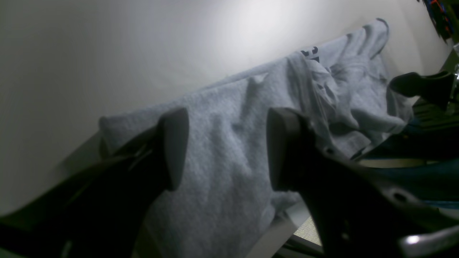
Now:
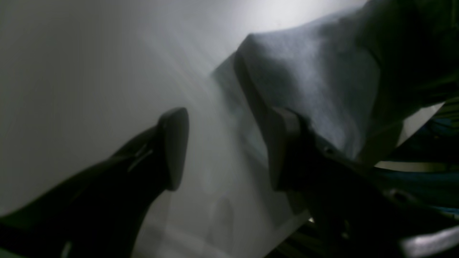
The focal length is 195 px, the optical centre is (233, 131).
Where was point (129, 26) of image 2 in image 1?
[114, 82]
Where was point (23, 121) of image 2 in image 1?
[20, 185]
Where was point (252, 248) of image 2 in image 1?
out of view
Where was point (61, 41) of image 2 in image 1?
[51, 104]
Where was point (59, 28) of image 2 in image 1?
[48, 92]
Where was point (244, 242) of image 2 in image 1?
out of view
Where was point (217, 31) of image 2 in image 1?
[196, 76]
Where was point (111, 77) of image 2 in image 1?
[101, 132]
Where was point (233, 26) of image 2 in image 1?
[211, 69]
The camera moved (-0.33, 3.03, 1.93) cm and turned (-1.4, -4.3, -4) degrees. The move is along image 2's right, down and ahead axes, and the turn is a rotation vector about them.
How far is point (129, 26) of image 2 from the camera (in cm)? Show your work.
In image 1: (114, 82)
Lens distortion: small
Without the rotation = (114, 82) rotated by (1.4, 4.3, 4) degrees = (136, 72)
Shift in y = 72 − 26 = 46 px
Pixels from centre = 72 − 131 = -59 px
Depth = (focal length × move down − pixels from centre × move ahead) ÷ shift = (195 × 3.03 − (-59) × 1.93) ÷ 46 = (590.85 − (-113.87)) ÷ 46 = 704.72 ÷ 46 = 15.3 cm
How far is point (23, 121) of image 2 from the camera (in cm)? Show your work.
In image 1: (20, 185)
Lens distortion: too large to triangulate
Depth ≈ 12.2 cm
